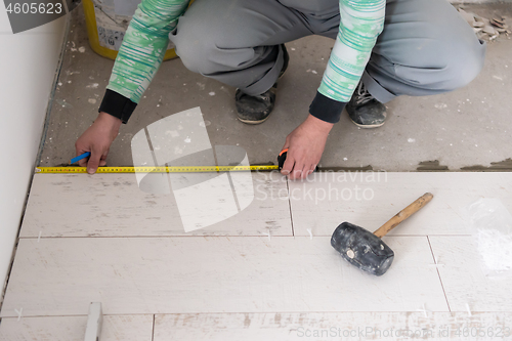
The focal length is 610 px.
width of the work boot seen at (x=258, y=101): 0.1 m.
the yellow measuring tape tip-to-tip length: 0.6 m.
approx. length of the white ceramic tile seen at (x=141, y=208): 0.6 m.
